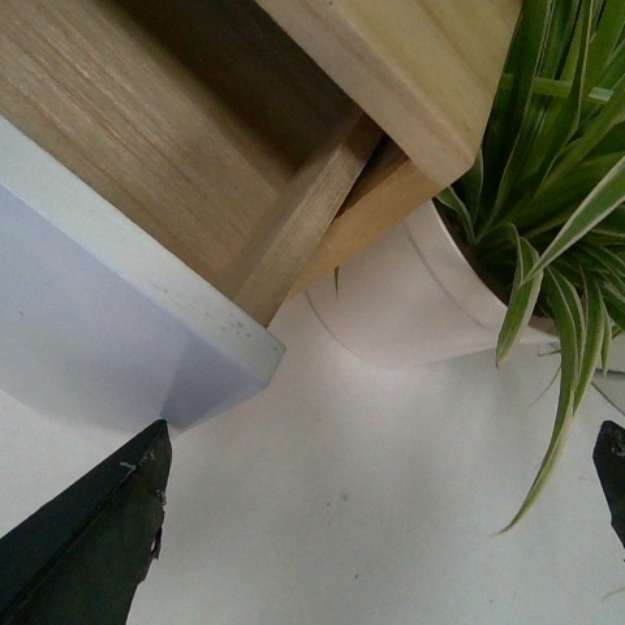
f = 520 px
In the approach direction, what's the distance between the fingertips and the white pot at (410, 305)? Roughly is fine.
18 centimetres.
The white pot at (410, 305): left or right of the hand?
Right.
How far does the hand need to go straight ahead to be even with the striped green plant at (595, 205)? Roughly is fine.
6 centimetres.
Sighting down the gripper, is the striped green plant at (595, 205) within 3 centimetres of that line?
No.
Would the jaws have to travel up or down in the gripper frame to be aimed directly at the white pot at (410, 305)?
Down.
